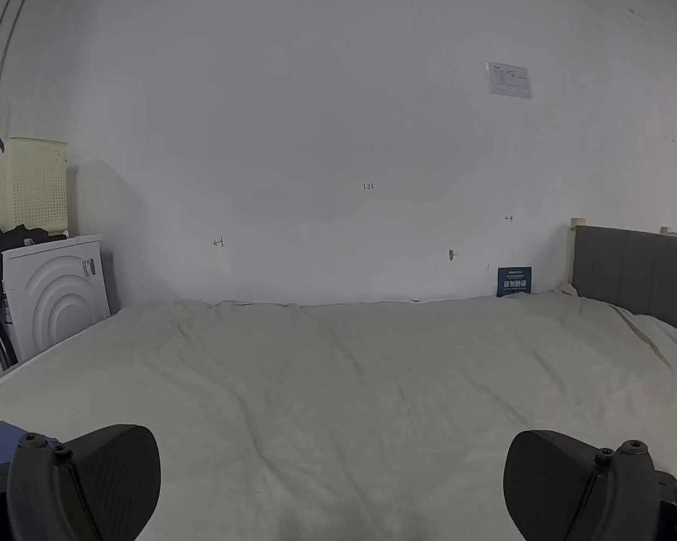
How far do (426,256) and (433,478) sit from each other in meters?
0.992

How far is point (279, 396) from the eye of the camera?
553 mm

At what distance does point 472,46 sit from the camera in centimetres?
107.7

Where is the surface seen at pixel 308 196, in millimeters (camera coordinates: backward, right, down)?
(-1228, -122, -301)

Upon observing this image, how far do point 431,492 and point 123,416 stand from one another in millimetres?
540

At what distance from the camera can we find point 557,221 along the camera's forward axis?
3.912 feet

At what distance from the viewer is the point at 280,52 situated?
1.121 metres

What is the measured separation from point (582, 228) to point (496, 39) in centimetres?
95.0

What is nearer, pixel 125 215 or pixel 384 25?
pixel 384 25

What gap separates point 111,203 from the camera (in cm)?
126.5

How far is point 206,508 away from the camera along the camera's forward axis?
0.948 ft

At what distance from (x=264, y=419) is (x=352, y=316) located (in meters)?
0.587

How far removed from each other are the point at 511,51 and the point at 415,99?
588mm

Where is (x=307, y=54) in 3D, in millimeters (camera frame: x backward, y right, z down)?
(-1120, -132, -932)

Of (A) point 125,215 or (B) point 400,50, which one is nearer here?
(B) point 400,50

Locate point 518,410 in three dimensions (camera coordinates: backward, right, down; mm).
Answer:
(-457, 323, 249)

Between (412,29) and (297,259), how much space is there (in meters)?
1.155

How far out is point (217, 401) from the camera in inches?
20.73

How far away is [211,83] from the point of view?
115.3 cm

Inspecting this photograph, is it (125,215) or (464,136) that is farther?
(125,215)

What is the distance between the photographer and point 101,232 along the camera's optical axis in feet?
4.240
